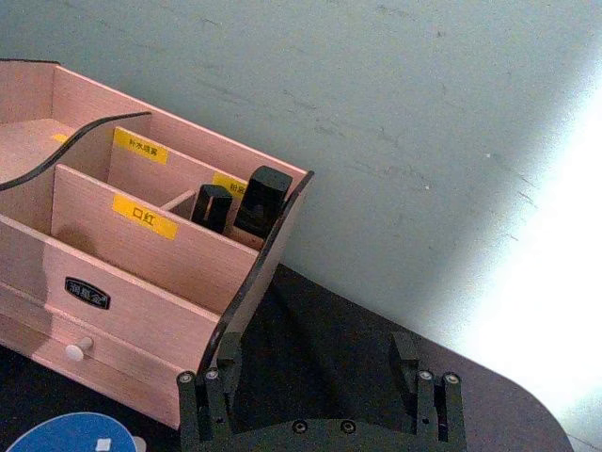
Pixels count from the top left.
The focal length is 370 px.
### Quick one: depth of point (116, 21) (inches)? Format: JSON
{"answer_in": 16.3}

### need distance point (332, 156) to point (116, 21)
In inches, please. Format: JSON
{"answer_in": 11.4}

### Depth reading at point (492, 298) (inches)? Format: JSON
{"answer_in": 15.7}

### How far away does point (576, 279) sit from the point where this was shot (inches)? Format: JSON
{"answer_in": 14.5}

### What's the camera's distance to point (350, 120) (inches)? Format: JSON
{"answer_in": 14.8}

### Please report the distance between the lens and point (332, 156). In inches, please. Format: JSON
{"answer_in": 15.6}

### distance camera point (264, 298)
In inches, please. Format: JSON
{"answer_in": 14.9}

